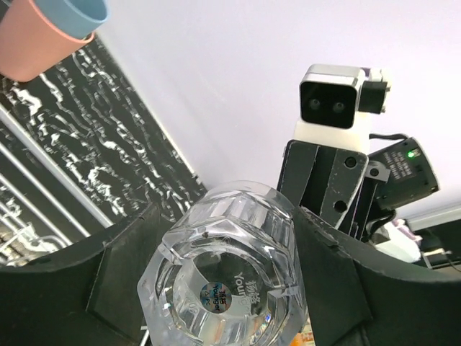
Input: Measure the gap from the fingertips to the blue cup at pixel (77, 18). I need it in inches. A rough figure will do.
Output: approximately 13 inches
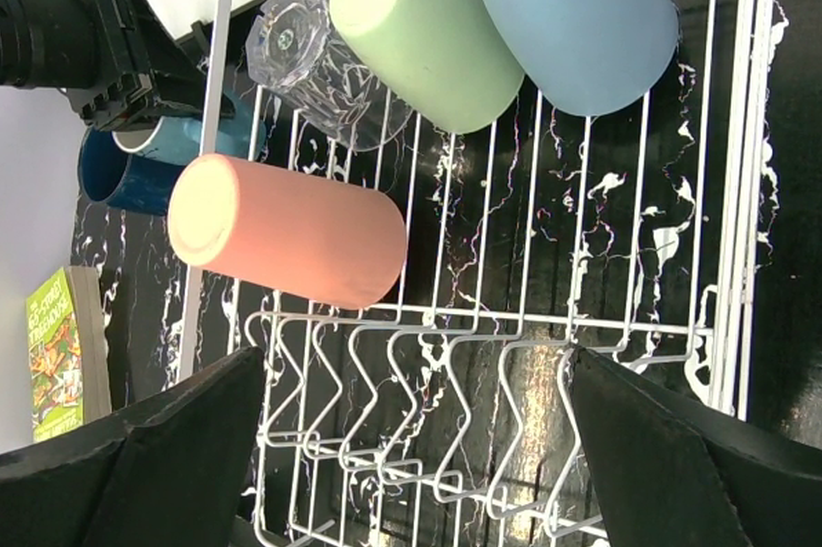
Input: Measure the gap from the fingertips to the salmon-pink tumbler at pixel (320, 239). I need it in inches. A rough figure will do.
Output: approximately 7 inches
